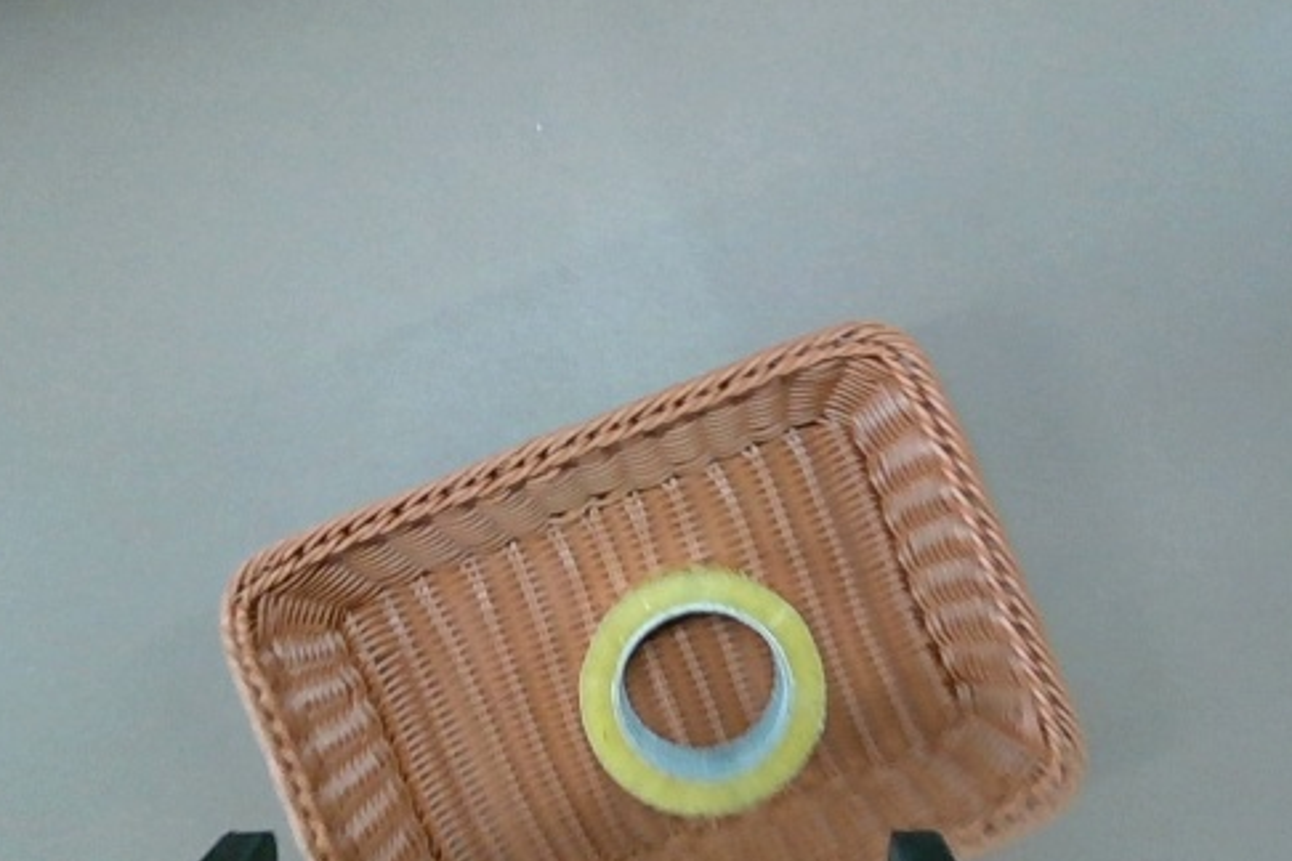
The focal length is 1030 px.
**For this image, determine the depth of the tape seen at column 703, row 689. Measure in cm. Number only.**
51.7

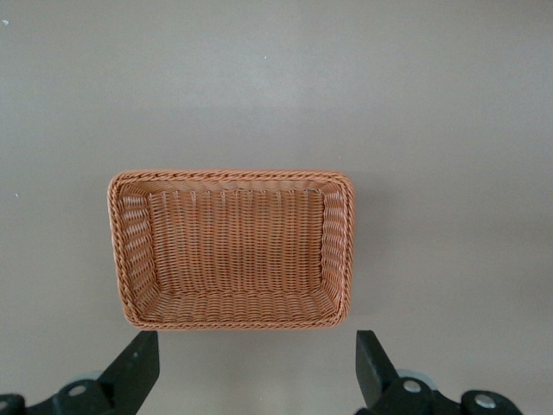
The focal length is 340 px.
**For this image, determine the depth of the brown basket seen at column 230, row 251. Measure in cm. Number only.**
54.2

